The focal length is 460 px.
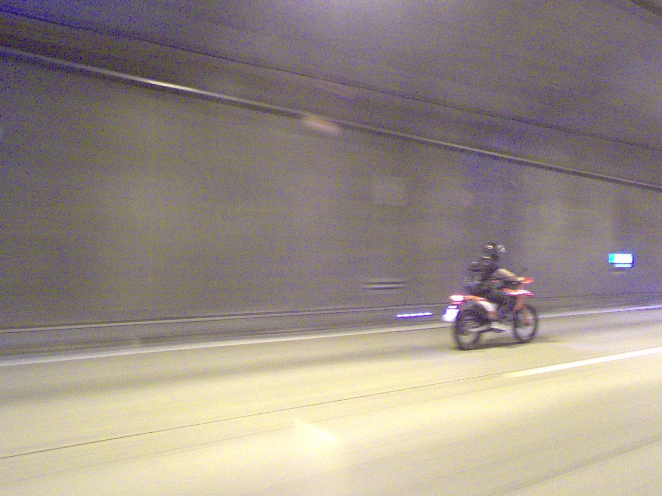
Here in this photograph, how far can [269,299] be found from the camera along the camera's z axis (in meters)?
9.89

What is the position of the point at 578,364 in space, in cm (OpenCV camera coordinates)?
(349, 157, 651)

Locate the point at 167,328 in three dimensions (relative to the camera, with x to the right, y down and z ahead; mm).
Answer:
(-2953, 1407, 8313)

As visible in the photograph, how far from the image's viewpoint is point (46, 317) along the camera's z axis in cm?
773

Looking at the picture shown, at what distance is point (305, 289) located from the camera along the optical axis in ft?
33.9

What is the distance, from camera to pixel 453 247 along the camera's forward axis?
1274cm

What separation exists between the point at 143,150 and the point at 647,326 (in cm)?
1121

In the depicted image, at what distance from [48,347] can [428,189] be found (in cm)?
916

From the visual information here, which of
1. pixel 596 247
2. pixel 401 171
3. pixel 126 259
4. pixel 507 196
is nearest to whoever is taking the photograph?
pixel 126 259

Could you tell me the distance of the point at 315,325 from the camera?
929 cm

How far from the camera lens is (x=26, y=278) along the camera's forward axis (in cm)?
759

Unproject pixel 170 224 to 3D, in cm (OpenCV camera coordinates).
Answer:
(-308, -44, 883)

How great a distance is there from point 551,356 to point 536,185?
8948mm

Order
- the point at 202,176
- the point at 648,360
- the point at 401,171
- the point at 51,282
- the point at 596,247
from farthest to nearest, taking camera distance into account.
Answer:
1. the point at 596,247
2. the point at 401,171
3. the point at 202,176
4. the point at 51,282
5. the point at 648,360

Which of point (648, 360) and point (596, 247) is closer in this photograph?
point (648, 360)

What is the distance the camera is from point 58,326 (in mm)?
7855

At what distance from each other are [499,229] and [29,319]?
1187cm

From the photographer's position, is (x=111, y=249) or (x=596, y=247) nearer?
(x=111, y=249)

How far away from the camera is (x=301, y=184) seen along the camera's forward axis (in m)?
10.3

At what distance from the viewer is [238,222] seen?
9.54 metres

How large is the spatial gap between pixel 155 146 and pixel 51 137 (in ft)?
5.49

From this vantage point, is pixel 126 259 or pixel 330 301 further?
pixel 330 301

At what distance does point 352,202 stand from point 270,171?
2.19 m
